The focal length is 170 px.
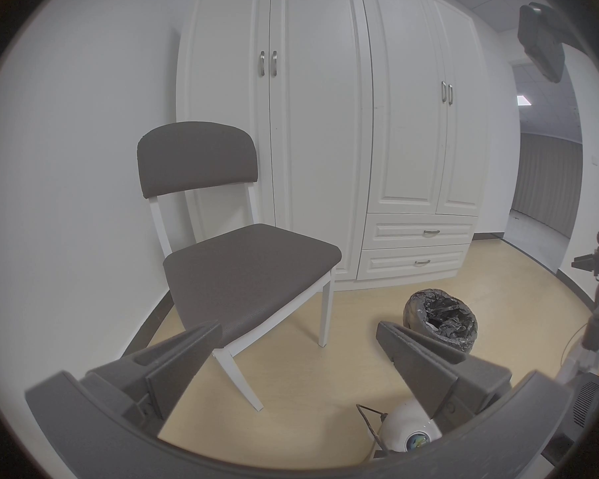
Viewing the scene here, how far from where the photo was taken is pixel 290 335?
668 millimetres

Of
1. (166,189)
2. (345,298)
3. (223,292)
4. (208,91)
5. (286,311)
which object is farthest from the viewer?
(345,298)

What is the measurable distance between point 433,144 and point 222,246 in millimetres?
948

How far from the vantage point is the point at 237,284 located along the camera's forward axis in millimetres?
311

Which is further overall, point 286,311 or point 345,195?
point 345,195

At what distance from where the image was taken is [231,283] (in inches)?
12.39

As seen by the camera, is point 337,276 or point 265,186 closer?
point 265,186

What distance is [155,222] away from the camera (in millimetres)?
396

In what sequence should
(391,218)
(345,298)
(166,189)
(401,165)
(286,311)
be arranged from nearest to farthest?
(286,311) → (166,189) → (401,165) → (391,218) → (345,298)

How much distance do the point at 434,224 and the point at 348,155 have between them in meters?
0.590

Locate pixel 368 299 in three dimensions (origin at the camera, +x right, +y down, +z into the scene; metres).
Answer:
(0.367, 0.317, 0.843)

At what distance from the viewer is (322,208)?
27.89 inches

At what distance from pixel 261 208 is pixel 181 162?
1.187 feet

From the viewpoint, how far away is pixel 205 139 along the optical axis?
0.434 meters

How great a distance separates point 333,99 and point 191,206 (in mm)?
731

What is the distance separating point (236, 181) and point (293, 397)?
0.751 metres

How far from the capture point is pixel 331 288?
0.489 meters

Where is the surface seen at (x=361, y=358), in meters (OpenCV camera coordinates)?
(0.237, 0.454, 0.553)

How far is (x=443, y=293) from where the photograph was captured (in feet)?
1.662

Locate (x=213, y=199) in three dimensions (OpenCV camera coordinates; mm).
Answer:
(-364, -169, 671)

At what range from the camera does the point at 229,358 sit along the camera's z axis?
9.54 inches

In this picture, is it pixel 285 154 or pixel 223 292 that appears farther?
pixel 285 154

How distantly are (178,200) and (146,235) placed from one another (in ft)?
0.813
